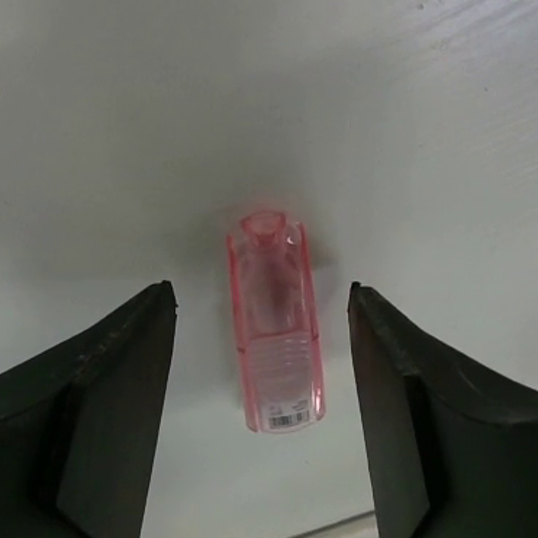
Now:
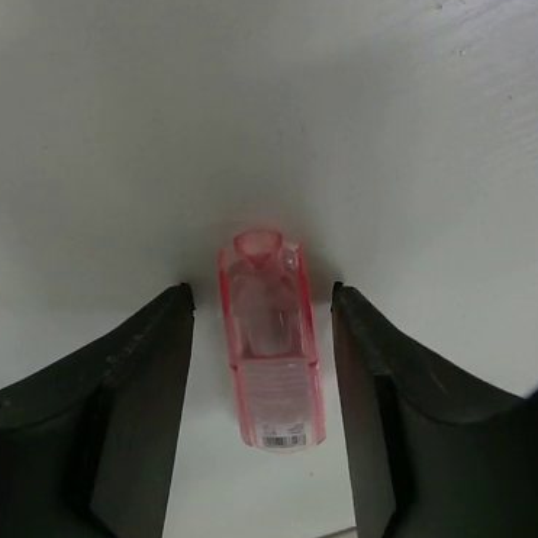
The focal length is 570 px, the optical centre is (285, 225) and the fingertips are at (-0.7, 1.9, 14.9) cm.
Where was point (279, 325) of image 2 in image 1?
[283, 301]
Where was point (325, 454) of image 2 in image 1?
[328, 438]
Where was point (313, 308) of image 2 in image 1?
[314, 282]
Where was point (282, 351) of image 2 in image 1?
[286, 327]
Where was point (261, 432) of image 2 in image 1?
[268, 414]
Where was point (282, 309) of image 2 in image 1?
[286, 285]
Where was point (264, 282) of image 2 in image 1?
[270, 259]
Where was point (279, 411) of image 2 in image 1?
[284, 389]
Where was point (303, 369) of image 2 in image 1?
[306, 343]
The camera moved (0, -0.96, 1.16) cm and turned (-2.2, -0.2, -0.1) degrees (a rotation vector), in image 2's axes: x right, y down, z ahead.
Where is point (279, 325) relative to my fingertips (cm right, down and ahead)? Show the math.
Same point in image 1: (283, 301)
Lens distortion: small
Corrected for the turn = (283, 301) rotated by (2.2, 0.2, 0.1) degrees = (285, 279)
Disparity in y = 279 - 325 = -46 px
Pixels from centre = 279 - 225 = 54 px
Depth = (focal length · move down - pixels from centre · move ahead) / disparity = (570 · (-0.96) - 54 · 1.16) / (-46) = (-547.2 - 62.64) / (-46) = -609.84 / (-46) = 13.3 cm
Right of the camera = (x - centre x) · depth / focal length = (279 - 285) · 13.3 / 570 = -0.1 cm
Down from the camera = (y - centre y) · depth / focal length = (325 - 225) · 13.3 / 570 = 2.3 cm
From the fingertips = (right, down, depth) - fingertips = (-0.1, 2.3, 13.3) - (-0.7, 1.9, 14.9) = (0.6, 0.4, -1.6) cm
If I closed now, would that point be between the fingertips? yes
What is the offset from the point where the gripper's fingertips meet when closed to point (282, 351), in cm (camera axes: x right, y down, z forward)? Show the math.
Same point in image 1: (286, 327)
Lens distortion: small
Corrected for the turn = (286, 327) rotated by (2.2, 0.2, 0.1) degrees = (288, 305)
Disparity in y = 305 - 351 = -46 px
Pixels from centre = 305 - 225 = 80 px
Depth = (focal length · move down - pixels from centre · move ahead) / disparity = (570 · (-0.96) - 80 · 1.16) / (-46) = (-547.2 - 92.8) / (-46) = -640 / (-46) = 13.9 cm
Right of the camera = (x - centre x) · depth / focal length = (282 - 285) · 13.9 / 570 = -0.1 cm
Down from the camera = (y - centre y) · depth / focal length = (351 - 225) · 13.9 / 570 = 3.1 cm
From the fingertips = (right, down, depth) - fingertips = (-0.1, 3.1, 13.9) - (-0.7, 1.9, 14.9) = (0.6, 1.2, -1.0) cm
If I closed now, would that point be between the fingertips? yes
